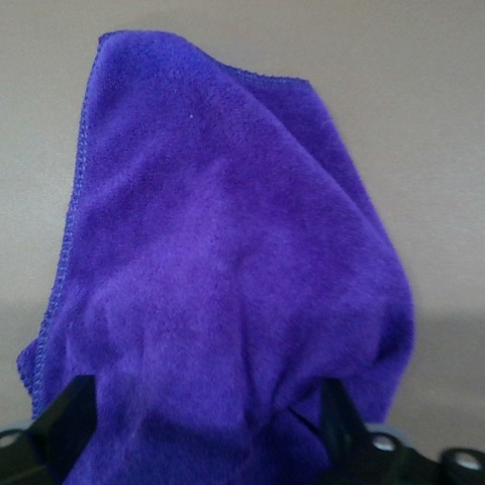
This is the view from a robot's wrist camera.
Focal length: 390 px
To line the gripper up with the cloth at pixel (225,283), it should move 0.6 centimeters right and 4.4 centimeters up.
